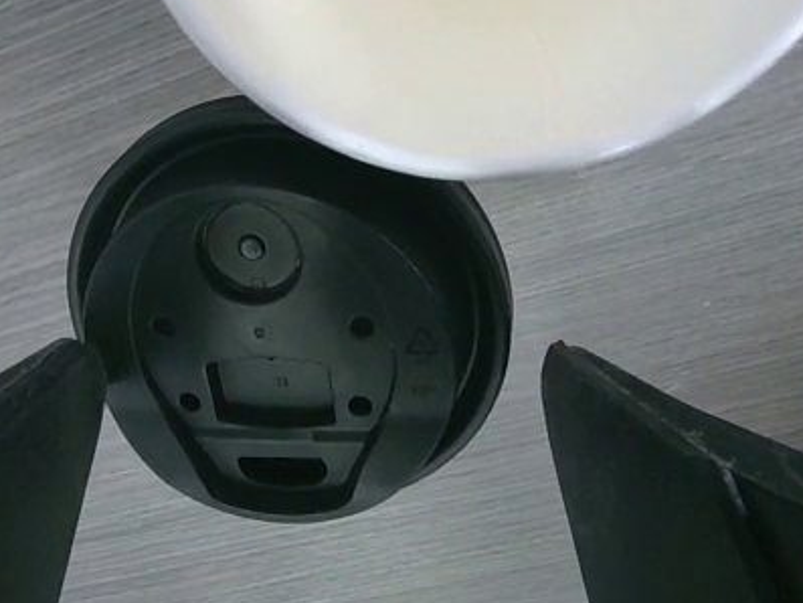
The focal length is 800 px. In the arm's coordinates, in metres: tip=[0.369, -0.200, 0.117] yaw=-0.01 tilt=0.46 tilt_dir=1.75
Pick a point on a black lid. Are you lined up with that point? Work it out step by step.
Black lid: at (294, 308)
Where the gripper would land: (321, 360)
Error right in the image: about -0.005 m
Error up in the image: about 0.013 m
Image right, in the arm's axes = (cos(yaw), sin(yaw)) = (cos(-0.01), sin(-0.01)) = (1.000, -0.010)
Image up, in the arm's axes = (-sin(yaw), cos(yaw)) = (0.010, 1.000)
Move = error right * image right + error up * image up = -0.005 * (1.000, -0.010) + 0.013 * (0.010, 1.000) = (-0.005, 0.013) m
Goal = tip + move = (0.369, -0.200) + (-0.005, 0.013) = (0.364, -0.187) m
Length of the move = sqrt((-0.005)^2 + 0.013^2) = 0.014 m
Lined up (within 0.02 m)? 0.014 < 0.02, so yes
